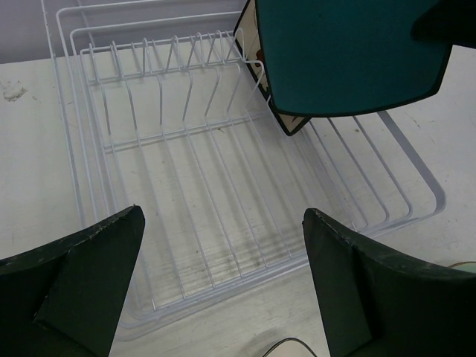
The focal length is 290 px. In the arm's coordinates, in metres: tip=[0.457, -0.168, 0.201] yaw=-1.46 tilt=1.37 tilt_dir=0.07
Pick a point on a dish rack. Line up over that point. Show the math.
Dish rack: at (172, 133)
Where the gripper would land: (196, 276)
Offset right in the image ≈ -0.042 m
Offset up in the image ≈ 0.175 m
Image right, in the arm's axes = (cos(yaw), sin(yaw)) = (cos(-1.46), sin(-1.46)) = (0.111, -0.994)
Image up, in the arm's axes = (-sin(yaw), cos(yaw)) = (0.994, 0.111)
Move = offset right · image right + offset up · image up = -0.042 · (0.111, -0.994) + 0.175 · (0.994, 0.111) = (0.169, 0.061) m
Target = tip + move = (0.457, -0.168) + (0.169, 0.061) = (0.626, -0.107) m
Length of the move = √(0.169² + 0.061²) = 0.180 m
Already lined up (within 0.02 m)? 0.180 ≥ 0.02, so no
